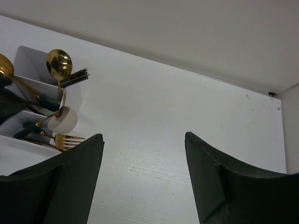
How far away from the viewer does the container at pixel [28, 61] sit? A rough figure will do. I'd say 332mm.
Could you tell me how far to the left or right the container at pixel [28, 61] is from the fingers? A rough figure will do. 216mm to the left, more or less.
